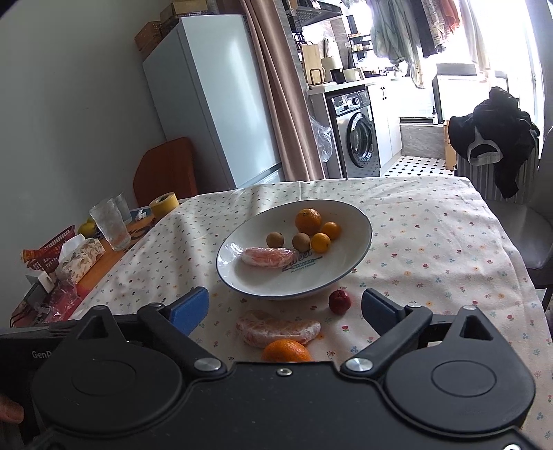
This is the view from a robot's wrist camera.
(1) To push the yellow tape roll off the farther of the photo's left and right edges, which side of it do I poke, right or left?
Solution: left
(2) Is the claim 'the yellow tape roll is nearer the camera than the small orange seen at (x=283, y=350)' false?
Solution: yes
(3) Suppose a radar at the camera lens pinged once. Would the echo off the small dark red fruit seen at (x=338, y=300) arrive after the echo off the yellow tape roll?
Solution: no
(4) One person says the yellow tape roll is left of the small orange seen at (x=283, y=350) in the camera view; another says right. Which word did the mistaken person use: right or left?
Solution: right
